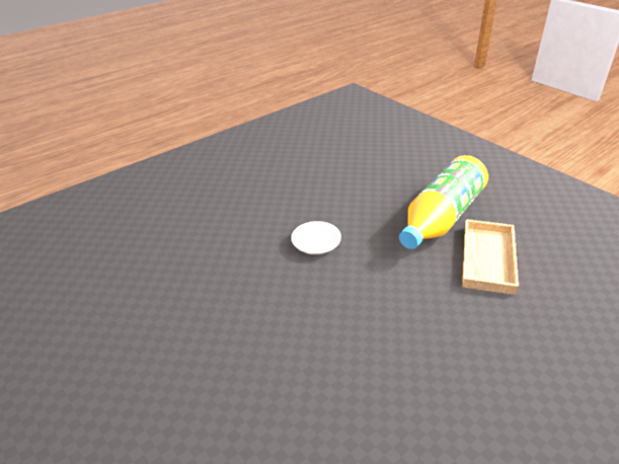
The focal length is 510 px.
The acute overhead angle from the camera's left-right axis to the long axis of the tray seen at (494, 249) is 75°.
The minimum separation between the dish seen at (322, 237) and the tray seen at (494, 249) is 18.2 cm.
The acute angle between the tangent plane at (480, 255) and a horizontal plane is 0°.
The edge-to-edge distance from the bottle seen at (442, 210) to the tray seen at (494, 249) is 1.1 cm.
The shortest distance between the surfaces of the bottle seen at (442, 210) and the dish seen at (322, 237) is 8.9 cm.
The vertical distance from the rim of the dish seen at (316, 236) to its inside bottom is 1.1 cm.
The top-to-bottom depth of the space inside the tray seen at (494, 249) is 1.4 cm.
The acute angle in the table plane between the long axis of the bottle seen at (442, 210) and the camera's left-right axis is 53°.
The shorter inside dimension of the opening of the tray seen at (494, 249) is 6.5 cm.
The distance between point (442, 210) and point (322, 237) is 18.4 cm.
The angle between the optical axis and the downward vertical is 52°.
